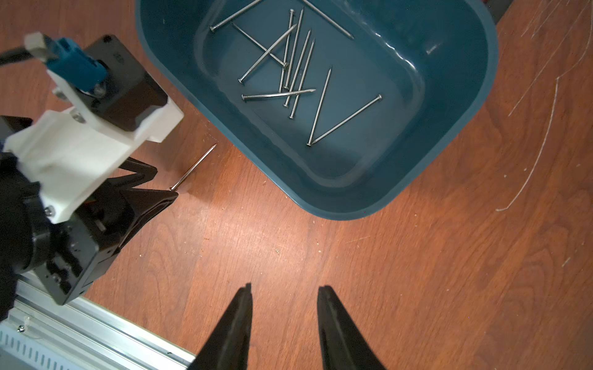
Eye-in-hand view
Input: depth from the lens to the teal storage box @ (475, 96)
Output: ~12.8 cm
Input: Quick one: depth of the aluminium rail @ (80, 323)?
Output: ~27.0 cm
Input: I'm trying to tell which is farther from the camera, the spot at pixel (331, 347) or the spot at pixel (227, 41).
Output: the spot at pixel (227, 41)
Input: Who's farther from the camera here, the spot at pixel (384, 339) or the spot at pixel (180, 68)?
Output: the spot at pixel (384, 339)
